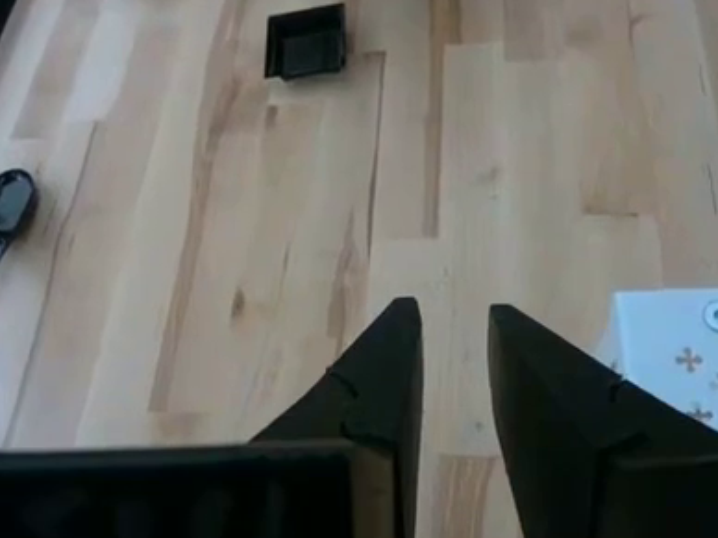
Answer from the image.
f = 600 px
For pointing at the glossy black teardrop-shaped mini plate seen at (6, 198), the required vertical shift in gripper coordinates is down.
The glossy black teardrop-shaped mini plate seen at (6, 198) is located 44.9 cm from the end effector's fingertips.
